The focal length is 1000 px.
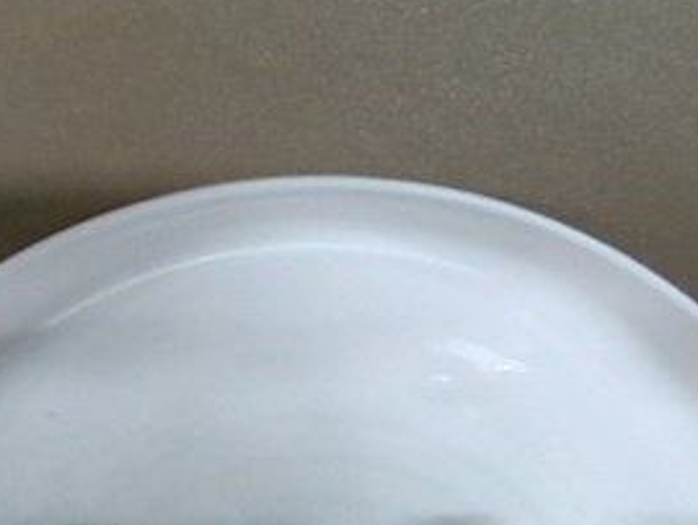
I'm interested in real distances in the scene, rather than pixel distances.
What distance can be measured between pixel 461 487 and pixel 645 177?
0.060 metres

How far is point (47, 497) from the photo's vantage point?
16.2 centimetres

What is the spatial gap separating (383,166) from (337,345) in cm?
3.0

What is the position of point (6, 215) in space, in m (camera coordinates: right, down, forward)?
(-0.056, -0.008, 0.161)

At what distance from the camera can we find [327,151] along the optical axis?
0.164 meters

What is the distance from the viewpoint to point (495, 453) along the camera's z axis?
0.168m

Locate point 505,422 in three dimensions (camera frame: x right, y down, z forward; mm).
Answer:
(26, 26, 167)

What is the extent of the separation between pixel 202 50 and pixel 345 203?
1.38 inches

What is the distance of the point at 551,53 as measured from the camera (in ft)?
0.543

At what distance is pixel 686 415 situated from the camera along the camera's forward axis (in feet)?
0.545

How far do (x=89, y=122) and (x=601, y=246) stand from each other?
83 mm

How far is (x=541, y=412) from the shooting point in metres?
0.167

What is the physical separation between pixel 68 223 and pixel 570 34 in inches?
3.47

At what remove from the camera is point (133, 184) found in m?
0.162

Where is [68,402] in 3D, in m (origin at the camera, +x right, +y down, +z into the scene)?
(-0.045, 0.022, 0.160)

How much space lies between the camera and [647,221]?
0.171 meters

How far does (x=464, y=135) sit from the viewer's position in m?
0.166

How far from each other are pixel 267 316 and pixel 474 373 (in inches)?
1.38
